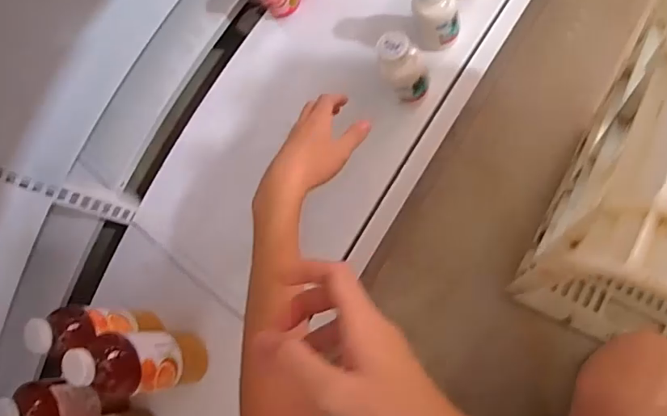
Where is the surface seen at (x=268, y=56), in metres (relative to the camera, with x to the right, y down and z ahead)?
(-0.109, -0.235, 0.760)

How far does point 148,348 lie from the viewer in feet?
1.86

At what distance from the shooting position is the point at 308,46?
73.6 cm

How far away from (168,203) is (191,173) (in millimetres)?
60

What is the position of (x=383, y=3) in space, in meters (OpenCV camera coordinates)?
(0.066, -0.307, 0.701)

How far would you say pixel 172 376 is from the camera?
59.8 centimetres

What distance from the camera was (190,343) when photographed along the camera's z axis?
26.09 inches

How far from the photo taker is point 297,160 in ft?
1.53

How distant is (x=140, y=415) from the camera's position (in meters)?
0.66

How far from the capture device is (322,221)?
67.4 cm

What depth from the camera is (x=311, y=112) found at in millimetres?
523

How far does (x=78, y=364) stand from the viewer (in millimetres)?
473

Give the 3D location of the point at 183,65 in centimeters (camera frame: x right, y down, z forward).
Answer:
(-26.6, -23.8, 81.0)
